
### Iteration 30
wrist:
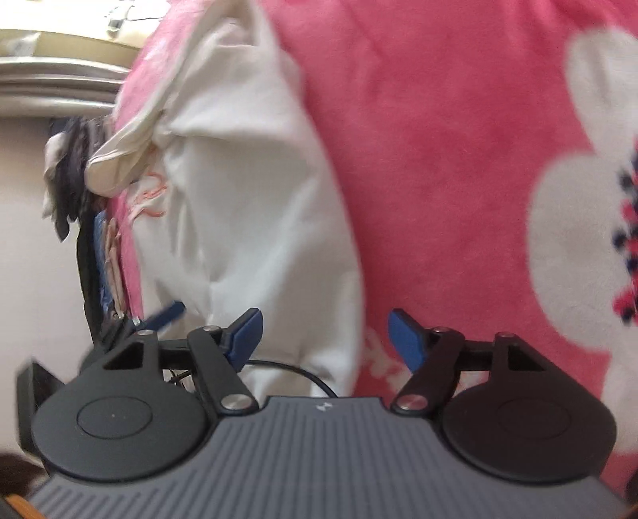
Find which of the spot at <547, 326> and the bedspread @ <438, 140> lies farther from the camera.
The bedspread @ <438, 140>.

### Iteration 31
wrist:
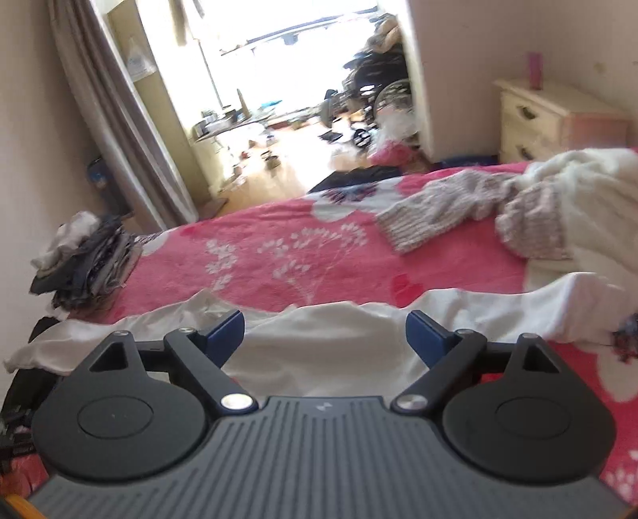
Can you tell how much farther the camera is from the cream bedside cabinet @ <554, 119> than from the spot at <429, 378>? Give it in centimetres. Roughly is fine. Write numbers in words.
Sixty-five centimetres.
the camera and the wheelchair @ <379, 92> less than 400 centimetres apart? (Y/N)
Y.
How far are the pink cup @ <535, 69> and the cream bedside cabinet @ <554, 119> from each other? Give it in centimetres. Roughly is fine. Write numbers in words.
Twenty-eight centimetres.
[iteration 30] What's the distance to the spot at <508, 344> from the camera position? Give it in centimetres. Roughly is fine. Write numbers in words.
Eight centimetres.
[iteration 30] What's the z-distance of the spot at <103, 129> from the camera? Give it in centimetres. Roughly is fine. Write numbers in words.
Sixty-two centimetres.
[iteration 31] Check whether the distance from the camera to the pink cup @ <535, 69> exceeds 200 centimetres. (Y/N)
N.
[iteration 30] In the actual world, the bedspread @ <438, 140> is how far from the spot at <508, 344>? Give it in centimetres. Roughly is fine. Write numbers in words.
Thirteen centimetres.
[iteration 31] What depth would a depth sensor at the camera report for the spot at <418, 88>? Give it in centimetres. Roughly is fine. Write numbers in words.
One hundred thirty-three centimetres.
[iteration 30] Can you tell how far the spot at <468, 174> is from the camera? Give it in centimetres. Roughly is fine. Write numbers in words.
Sixteen centimetres.
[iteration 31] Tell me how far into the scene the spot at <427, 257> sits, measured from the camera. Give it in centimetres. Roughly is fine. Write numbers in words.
Forty-seven centimetres.
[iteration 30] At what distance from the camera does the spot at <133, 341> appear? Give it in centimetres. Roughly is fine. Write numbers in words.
Eight centimetres.
